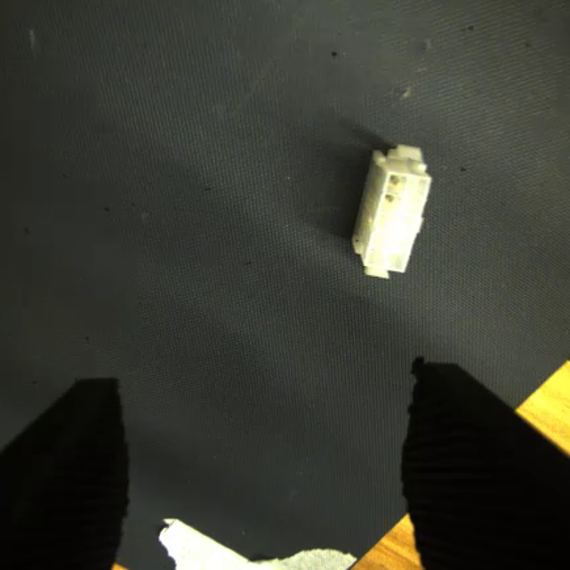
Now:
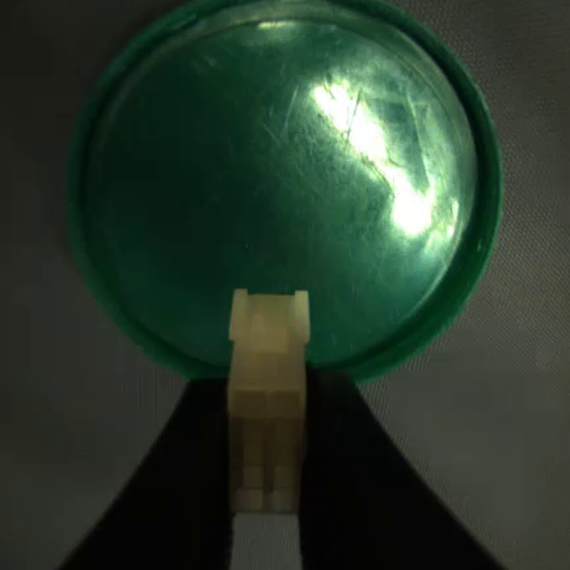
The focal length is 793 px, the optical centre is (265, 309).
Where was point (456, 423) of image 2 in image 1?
out of view
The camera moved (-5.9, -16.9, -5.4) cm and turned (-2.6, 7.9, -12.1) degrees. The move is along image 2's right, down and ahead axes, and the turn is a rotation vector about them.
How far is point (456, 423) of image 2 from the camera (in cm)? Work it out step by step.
Same point in image 1: out of view, so can't triangulate
Depth ≈ 21.2 cm
